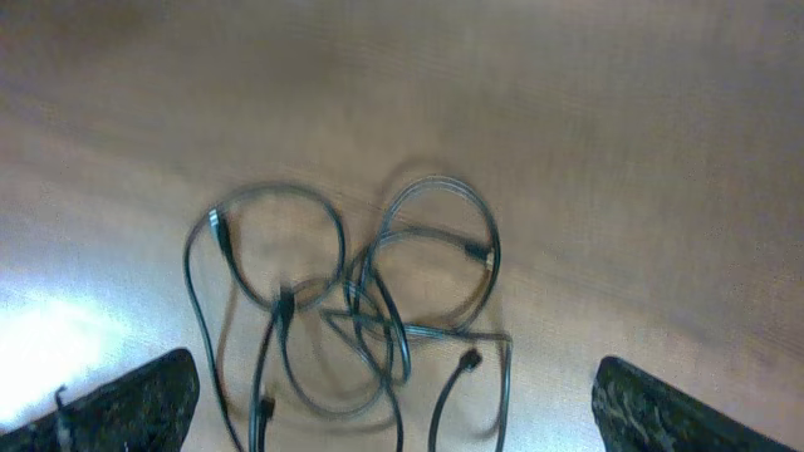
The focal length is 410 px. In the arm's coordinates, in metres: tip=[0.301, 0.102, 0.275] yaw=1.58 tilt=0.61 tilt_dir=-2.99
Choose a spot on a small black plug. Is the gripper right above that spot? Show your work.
Small black plug: at (470, 362)
Going straight down, the gripper lands at: (431, 318)
Error right in the picture ~ 0.035 m
Error up in the picture ~ -0.038 m
Picture right, in the arm's axes = (cos(yaw), sin(yaw)) = (cos(1.58), sin(1.58)) = (-0.009, 1.000)
Picture up, in the arm's axes = (-sin(yaw), cos(yaw)) = (-1.000, -0.009)
Move = error right * picture right + error up * picture up = 0.035 * (-0.009, 1.000) + (-0.038) * (-1.000, -0.009) = (0.038, 0.035) m
Goal = tip + move = (0.301, 0.102) + (0.038, 0.035) = (0.339, 0.137) m
Length of the move = sqrt(0.038**2 + 0.035**2) = 0.052 m
Lined up (within 0.02 m)? 0.052 >= 0.02, so no
